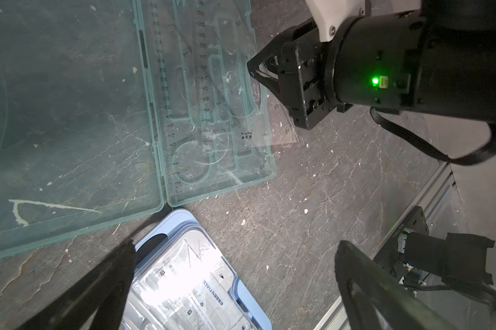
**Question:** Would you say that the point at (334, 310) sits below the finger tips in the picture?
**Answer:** yes

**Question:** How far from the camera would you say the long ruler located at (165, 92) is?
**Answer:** about 23.8 cm

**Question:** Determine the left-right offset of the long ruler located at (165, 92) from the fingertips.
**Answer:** left by 8.1 cm

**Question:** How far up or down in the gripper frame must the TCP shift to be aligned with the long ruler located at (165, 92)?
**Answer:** up by 2.7 cm

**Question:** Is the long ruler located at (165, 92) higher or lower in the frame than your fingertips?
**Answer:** higher

